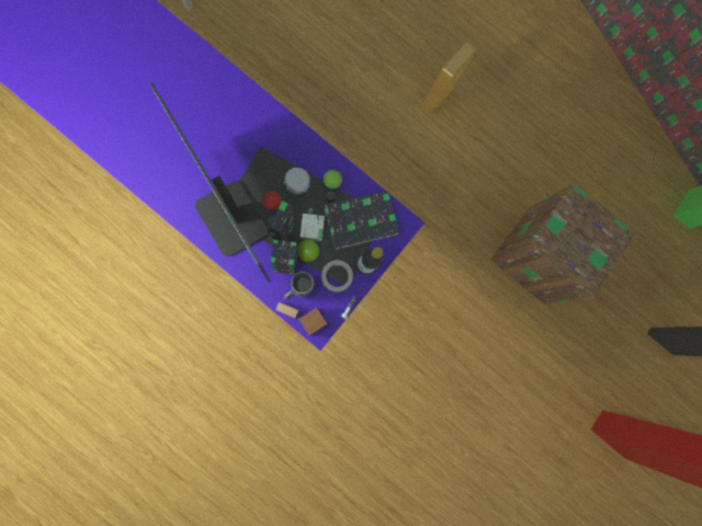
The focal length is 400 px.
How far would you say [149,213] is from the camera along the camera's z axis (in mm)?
2163

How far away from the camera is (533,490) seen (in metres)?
2.155

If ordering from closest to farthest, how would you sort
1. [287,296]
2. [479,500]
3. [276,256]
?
[276,256], [287,296], [479,500]

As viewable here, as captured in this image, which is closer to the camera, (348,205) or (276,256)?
(276,256)

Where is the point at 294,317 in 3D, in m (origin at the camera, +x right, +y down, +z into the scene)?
(-0.180, 0.173, 1.276)

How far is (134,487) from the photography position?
1.928 metres

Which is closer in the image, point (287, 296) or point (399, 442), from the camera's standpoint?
point (287, 296)

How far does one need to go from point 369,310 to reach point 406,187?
761mm

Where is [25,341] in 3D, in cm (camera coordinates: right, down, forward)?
(-161.0, 38.8, 198.1)

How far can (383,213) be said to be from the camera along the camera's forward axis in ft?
4.506

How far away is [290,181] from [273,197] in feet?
0.287

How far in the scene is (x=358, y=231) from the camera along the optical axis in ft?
4.432

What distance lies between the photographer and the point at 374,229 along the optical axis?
1.359 meters

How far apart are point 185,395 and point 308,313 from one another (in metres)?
1.164

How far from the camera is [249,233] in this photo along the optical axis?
1.319 metres

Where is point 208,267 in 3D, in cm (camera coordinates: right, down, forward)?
(-76.4, 2.7, 215.1)

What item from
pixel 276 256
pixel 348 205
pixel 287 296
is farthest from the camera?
pixel 348 205

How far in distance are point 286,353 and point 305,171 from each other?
1.118 m

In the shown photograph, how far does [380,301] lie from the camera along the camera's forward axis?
87.87 inches

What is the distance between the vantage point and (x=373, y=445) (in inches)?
82.48

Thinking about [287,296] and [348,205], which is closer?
[287,296]

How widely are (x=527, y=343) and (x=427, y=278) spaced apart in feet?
2.241

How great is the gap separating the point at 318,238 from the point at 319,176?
0.230 meters
